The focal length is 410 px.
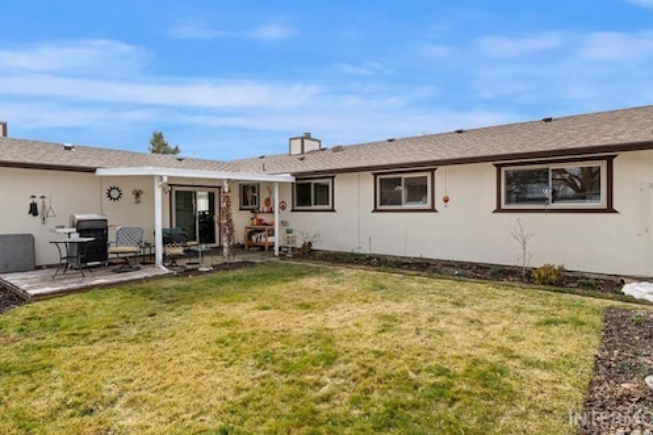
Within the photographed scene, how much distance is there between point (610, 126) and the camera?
843 cm

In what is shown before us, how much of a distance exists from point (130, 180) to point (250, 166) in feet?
18.5

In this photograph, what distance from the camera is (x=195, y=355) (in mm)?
4077

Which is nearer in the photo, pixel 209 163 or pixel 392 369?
pixel 392 369

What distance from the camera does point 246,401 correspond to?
3163 millimetres

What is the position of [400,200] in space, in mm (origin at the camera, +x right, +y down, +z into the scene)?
(1880, -451, 10583)

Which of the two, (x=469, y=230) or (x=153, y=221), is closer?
(x=469, y=230)

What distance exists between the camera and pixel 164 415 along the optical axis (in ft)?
9.68

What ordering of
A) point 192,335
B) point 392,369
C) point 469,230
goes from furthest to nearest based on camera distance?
point 469,230 > point 192,335 > point 392,369

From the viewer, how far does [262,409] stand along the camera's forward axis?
10.0 feet

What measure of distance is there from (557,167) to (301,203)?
23.2 feet

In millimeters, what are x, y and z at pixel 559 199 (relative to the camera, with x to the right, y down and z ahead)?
(4638, -377, 8332)

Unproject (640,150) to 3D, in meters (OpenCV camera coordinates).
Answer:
(5.46, -1.18, 7.31)

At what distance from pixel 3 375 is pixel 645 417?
5.23 m

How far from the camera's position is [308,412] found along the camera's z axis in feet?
9.87

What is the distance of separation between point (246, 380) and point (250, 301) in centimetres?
283

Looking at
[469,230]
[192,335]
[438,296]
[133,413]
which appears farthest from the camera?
[469,230]

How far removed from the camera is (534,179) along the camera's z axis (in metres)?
8.62

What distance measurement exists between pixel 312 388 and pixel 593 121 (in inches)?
359

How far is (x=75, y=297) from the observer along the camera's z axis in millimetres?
6560

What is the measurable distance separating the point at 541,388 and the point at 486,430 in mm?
919

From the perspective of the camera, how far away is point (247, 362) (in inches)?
154

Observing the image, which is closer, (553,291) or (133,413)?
(133,413)
